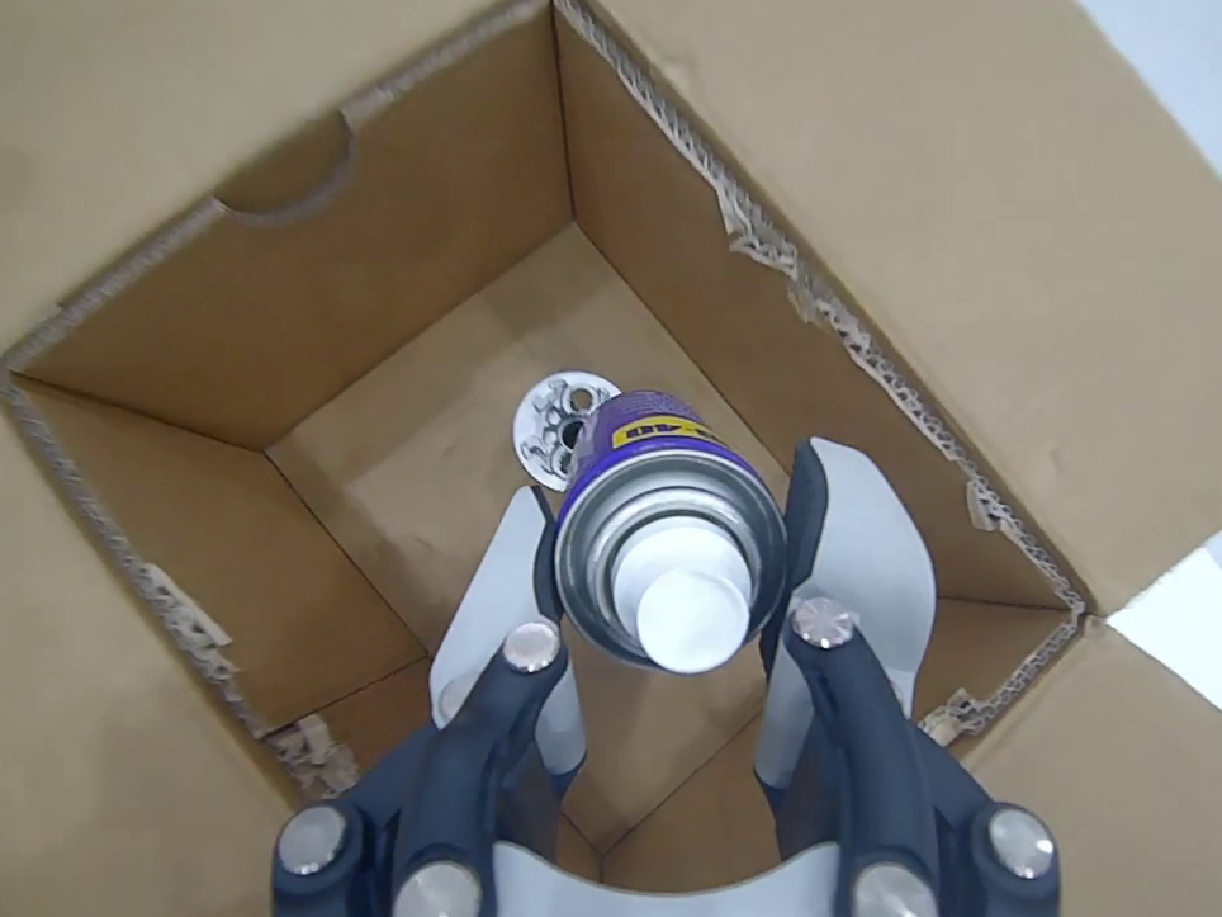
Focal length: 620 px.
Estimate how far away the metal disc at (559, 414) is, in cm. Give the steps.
Physical span ≈ 5.6 cm
Opposite edges: (526, 472), (585, 371)
Apparent span = sqrt((585 - 526)^2 + (472 - 371)^2) = 117 px
Depth = focal length * physical span / apparent span = 620 * 5.6 / 117 = 29.7 cm
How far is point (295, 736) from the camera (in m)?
0.197
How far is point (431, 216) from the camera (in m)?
0.269
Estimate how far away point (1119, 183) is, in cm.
19.8
